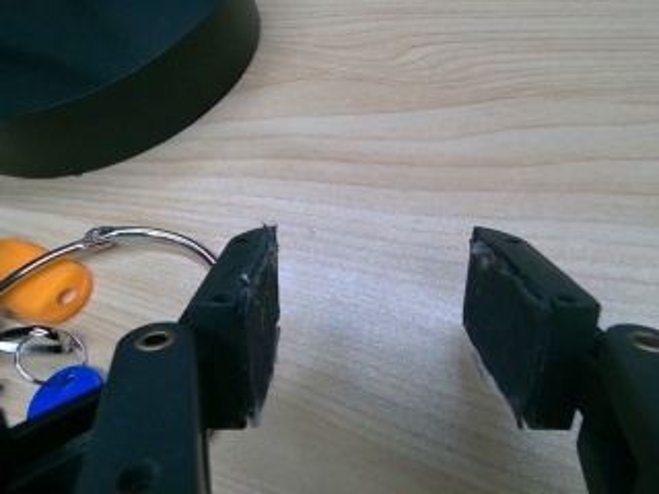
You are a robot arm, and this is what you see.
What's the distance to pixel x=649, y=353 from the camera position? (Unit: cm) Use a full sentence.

The picture puts pixel x=649, y=353 at a depth of 6.4 centimeters.

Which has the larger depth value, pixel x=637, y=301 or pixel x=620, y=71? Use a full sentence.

Between pixel x=637, y=301 and pixel x=620, y=71, the greater distance from the camera belongs to pixel x=620, y=71.

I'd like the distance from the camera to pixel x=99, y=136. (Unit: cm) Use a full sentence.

The distance from the camera to pixel x=99, y=136 comes out to 16.3 centimeters.

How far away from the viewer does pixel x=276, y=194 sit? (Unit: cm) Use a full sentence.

The distance between the lens and pixel x=276, y=194 is 15.3 centimeters.

